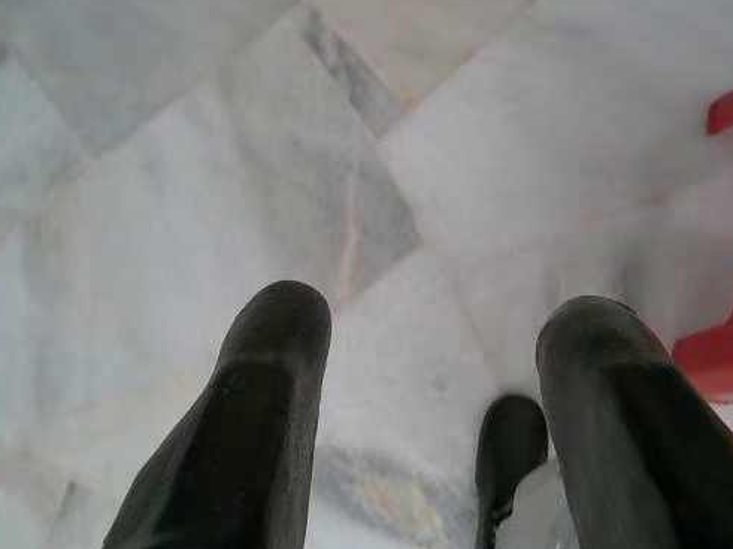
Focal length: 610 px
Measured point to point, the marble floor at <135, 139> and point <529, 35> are 48.7 centimetres apart.
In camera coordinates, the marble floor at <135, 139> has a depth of 75.0 centimetres.
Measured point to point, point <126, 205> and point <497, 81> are 46.3 centimetres apart.
